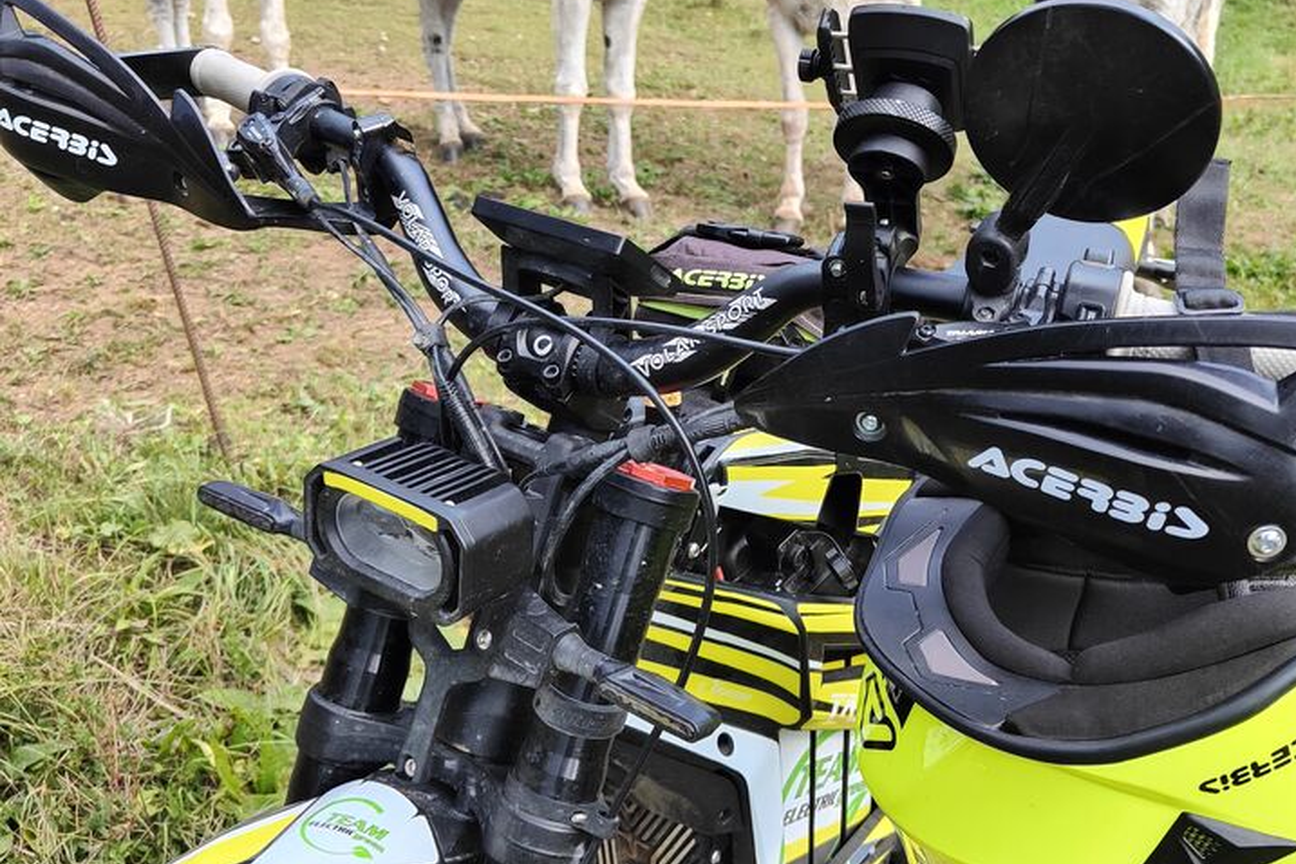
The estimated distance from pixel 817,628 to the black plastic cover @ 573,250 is 0.5m.
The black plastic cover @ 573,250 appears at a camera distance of 1.4m.
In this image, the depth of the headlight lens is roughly 1.4m.
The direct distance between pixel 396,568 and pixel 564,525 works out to 0.1m.
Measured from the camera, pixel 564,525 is 1.4m away.
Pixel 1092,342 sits 1.2m from the camera.
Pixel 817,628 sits 1.7m from the camera.
